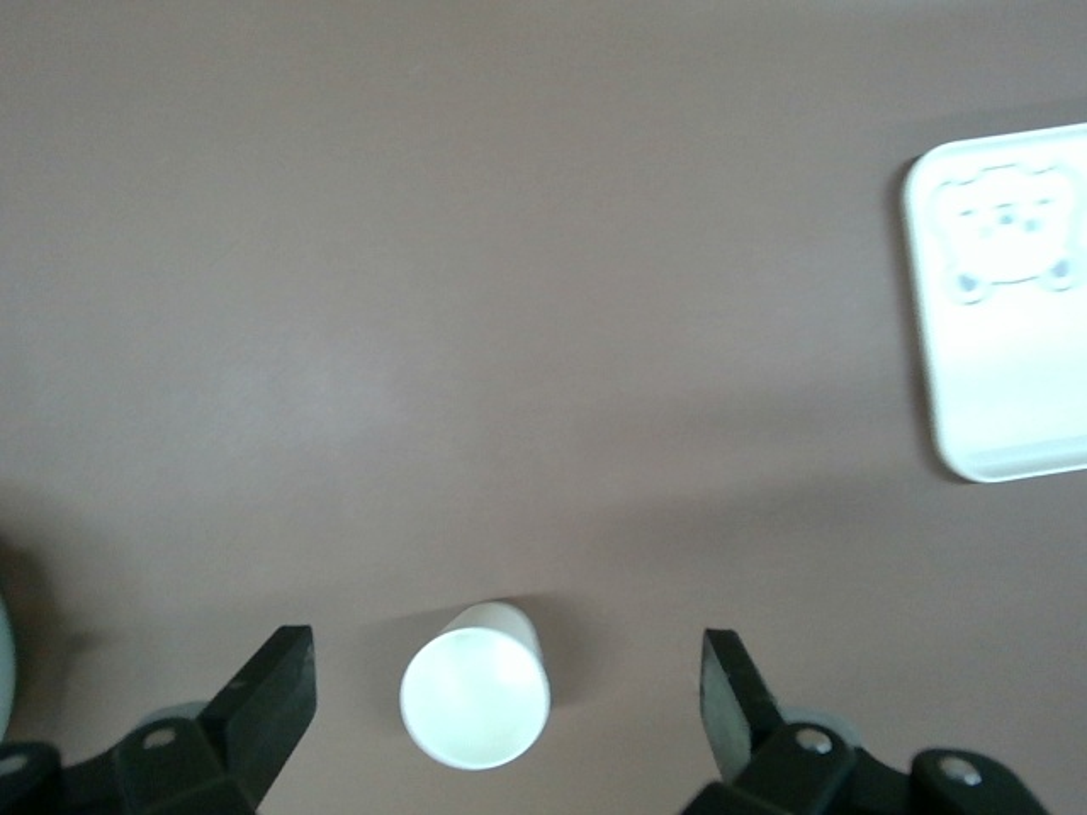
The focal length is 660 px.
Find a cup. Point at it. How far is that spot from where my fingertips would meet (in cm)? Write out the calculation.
Where the fingertips would meet: at (507, 663), depth ~ 16.4 cm
Cup: at (476, 698), depth ~ 35.0 cm
Ahead = object depth - fingertip depth = 35.0 - 16.4 = 18.6 cm
Right of the fingertips ~ -2.8 cm
Down from the fingertips ~ 8.9 cm
Distance = sqrt(ahead**2 + right**2 + down**2) = sqrt(18.6**2 + (-2.8)**2 + 8.9**2) = 20.8 cm
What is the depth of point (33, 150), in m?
0.425
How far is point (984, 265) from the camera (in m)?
0.432
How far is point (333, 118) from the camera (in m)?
0.428
